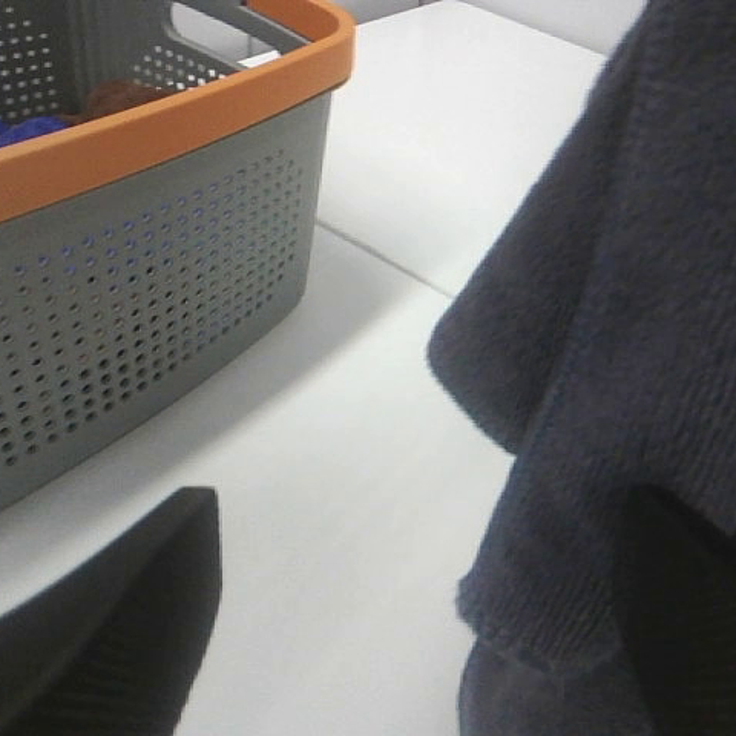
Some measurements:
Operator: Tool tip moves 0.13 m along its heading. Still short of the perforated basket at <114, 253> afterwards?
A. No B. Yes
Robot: B
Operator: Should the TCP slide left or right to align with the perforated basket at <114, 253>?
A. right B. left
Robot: B
